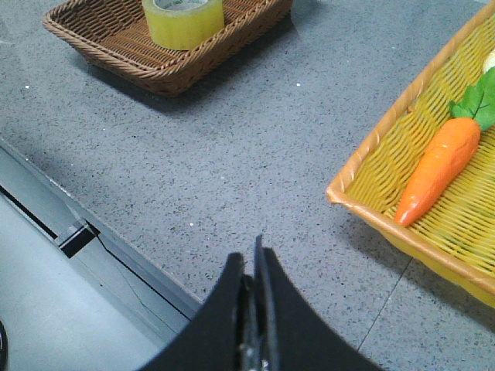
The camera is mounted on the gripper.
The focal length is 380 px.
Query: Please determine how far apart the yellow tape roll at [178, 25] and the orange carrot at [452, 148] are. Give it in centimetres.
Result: ~36.2 centimetres.
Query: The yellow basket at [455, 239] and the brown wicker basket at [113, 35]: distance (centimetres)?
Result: ~52.7 centimetres.
